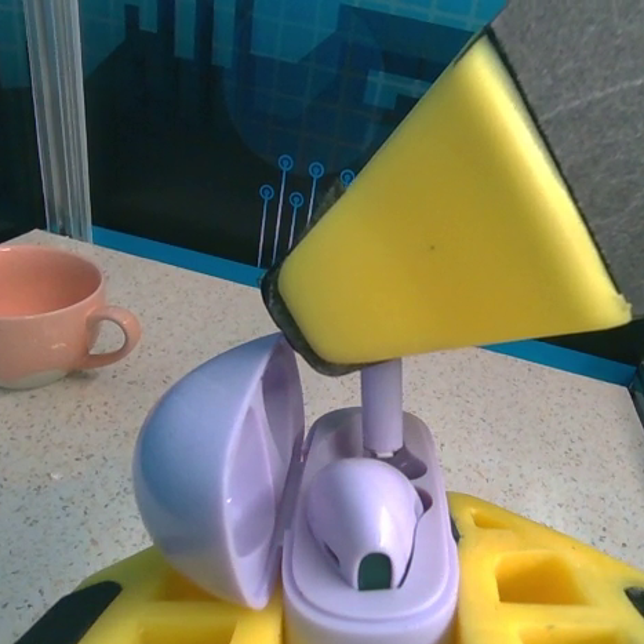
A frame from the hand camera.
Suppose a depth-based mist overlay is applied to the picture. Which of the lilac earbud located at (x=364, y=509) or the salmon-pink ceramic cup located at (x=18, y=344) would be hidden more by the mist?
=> The salmon-pink ceramic cup.
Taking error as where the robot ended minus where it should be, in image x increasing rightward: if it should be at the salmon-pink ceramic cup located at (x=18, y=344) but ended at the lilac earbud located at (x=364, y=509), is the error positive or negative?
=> Positive.
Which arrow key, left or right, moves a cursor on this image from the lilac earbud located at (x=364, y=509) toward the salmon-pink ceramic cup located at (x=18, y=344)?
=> Left.
